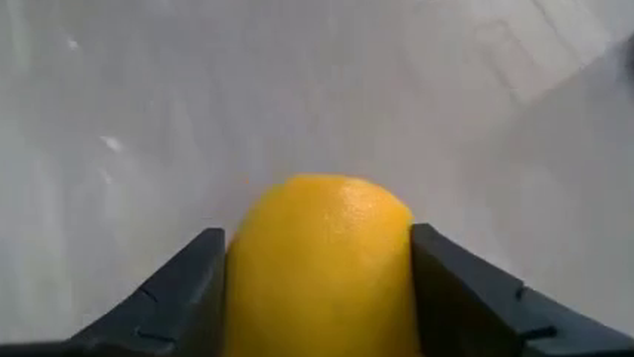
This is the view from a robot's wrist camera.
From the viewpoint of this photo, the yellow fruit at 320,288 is 89 mm away.
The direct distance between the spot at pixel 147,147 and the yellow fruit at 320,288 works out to 84 mm.
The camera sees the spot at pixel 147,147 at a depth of 146 mm.
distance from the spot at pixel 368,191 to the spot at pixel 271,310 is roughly 33 mm
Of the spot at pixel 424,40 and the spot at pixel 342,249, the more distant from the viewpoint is the spot at pixel 424,40.
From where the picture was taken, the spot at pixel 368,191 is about 105 mm away.
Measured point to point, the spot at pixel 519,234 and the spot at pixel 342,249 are 87 mm apart.
